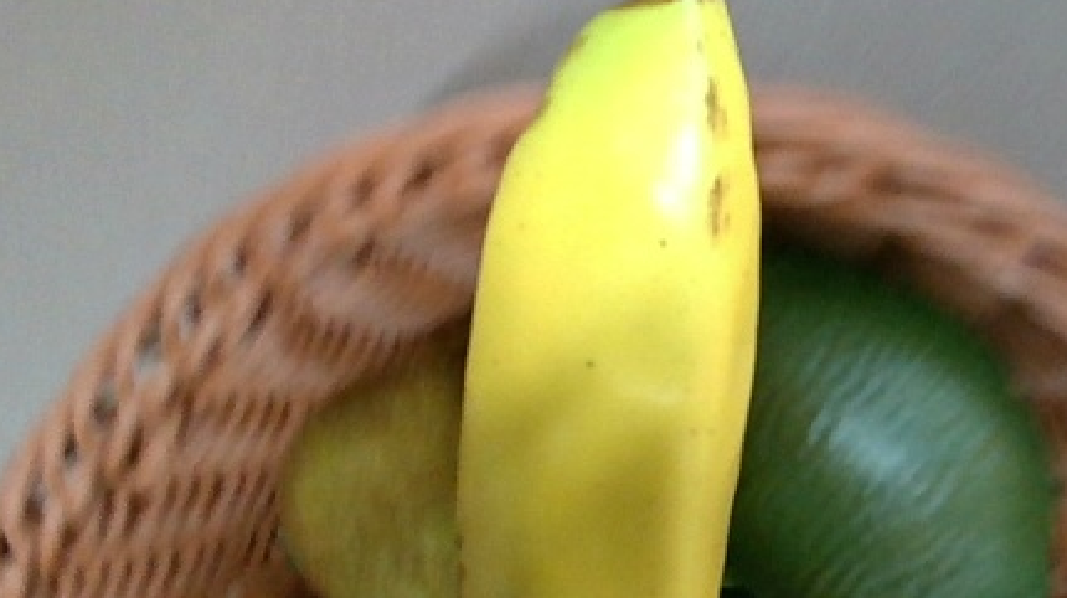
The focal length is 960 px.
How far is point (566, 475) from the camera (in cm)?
11.8
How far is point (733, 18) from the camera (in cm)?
21.3
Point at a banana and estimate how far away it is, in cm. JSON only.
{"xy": [609, 363], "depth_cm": 11.5}
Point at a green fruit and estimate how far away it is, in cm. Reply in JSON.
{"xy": [897, 495], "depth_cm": 15.6}
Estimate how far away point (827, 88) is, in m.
0.217
